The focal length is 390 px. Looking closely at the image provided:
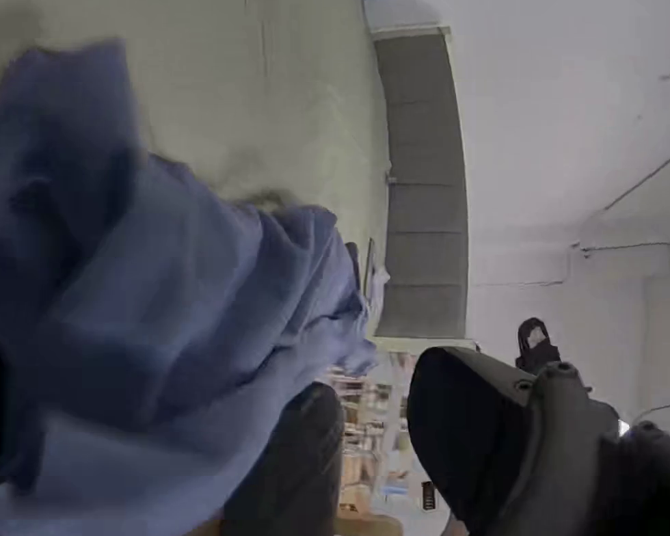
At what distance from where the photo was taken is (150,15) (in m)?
0.13

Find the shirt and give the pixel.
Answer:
(148, 318)

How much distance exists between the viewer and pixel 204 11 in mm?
170

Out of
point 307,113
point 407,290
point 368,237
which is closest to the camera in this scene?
point 307,113

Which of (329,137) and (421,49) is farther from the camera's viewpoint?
(421,49)

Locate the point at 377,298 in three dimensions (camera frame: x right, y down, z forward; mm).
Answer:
(122, 89, 1139)

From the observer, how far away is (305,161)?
0.39 meters

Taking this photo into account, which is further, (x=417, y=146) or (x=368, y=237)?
(x=417, y=146)

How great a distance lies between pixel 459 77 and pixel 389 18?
0.58 metres

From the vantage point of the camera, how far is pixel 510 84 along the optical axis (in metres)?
1.80

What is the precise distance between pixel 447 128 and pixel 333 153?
89.3 centimetres

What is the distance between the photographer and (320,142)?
0.46 meters

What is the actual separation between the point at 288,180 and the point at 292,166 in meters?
0.02

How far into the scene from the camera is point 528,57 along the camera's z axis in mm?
1571

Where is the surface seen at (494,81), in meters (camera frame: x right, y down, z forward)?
(0.877, -0.875, 1.776)

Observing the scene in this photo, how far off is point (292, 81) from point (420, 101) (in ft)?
3.63

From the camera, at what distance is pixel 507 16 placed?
4.289ft

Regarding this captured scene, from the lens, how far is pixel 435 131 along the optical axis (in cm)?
128.1
